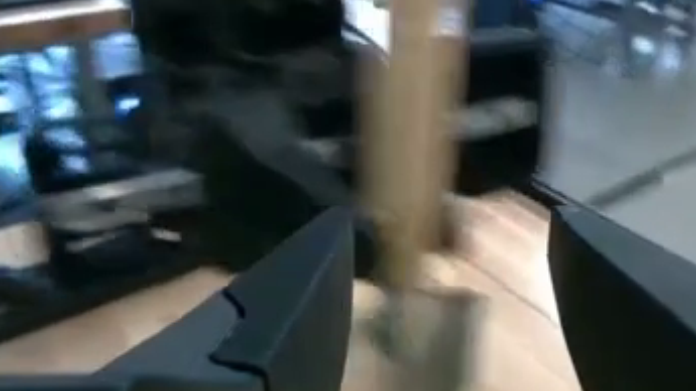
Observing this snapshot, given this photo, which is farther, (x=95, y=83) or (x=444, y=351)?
(x=95, y=83)

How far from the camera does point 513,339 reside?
57.0cm

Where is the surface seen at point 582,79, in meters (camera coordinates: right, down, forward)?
(1.264, -0.624, 3.408)

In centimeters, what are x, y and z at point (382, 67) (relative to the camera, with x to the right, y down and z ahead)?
(0.7, -2.6, 13.3)

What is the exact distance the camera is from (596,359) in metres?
0.090

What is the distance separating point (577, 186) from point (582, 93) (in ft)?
3.075

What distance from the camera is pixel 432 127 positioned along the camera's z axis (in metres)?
0.138

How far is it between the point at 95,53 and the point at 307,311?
163.7 cm

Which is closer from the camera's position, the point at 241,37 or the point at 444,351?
the point at 444,351

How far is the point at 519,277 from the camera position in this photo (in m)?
0.641

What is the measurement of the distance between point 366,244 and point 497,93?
110 mm

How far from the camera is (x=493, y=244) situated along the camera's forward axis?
0.689 m

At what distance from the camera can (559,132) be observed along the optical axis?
287.6cm

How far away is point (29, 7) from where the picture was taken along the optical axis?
1504mm

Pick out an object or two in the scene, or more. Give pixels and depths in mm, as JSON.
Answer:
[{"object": "trowel", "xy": [416, 174], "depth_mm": 144}]

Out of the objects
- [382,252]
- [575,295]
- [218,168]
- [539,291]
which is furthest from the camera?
[539,291]

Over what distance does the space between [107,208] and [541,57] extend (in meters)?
0.160

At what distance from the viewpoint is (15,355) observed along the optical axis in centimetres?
57.6
